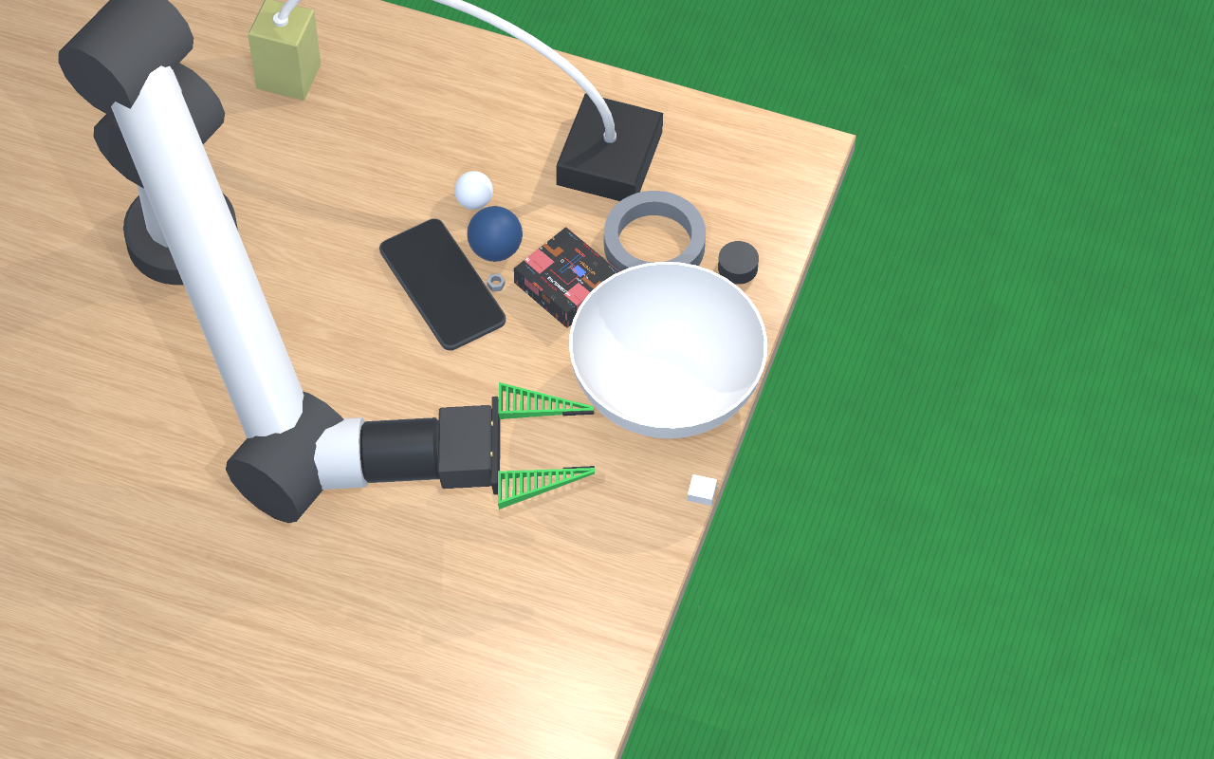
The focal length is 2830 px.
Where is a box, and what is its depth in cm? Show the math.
Location: (562, 274)
Edge pixels: (537, 302), (588, 246)
Size in the image = sqrt((588 - 537)**2 + (302 - 246)**2) = 76 px
Actual size ~ 8.0 cm
Depth = focal length * actual size / size in the image = 2830 * 8.0 / 76 = 297.9 cm
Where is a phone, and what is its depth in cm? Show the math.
Location: (442, 284)
Edge pixels: (414, 303), (470, 265)
Size in the image = sqrt((470 - 414)**2 + (303 - 265)**2) = 68 px
Actual size ~ 7.2 cm
Depth = focal length * actual size / size in the image = 2830 * 7.2 / 68 = 299.6 cm
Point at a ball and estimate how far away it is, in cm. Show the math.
Location: (494, 233)
Edge pixels: (482, 209), (507, 258)
Size in the image = sqrt((507 - 482)**2 + (258 - 209)**2) = 55 px
Actual size ~ 5.6 cm
Depth = focal length * actual size / size in the image = 2830 * 5.6 / 55 = 288.1 cm
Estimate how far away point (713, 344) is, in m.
2.84
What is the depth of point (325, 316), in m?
2.87
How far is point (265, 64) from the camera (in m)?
2.98
